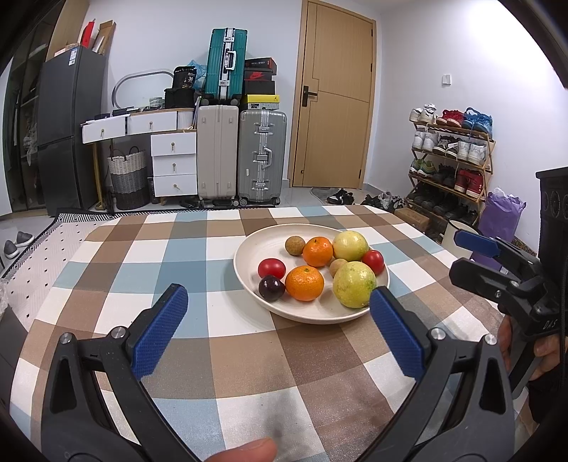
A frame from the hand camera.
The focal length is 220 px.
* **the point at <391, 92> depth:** 2.09 metres.
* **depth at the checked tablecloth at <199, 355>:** 0.19 metres.
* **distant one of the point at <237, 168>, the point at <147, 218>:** The point at <237, 168>.
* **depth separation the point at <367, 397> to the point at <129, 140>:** 1.41 metres.
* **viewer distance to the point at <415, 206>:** 1.71 metres.
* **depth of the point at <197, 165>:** 1.70 metres.
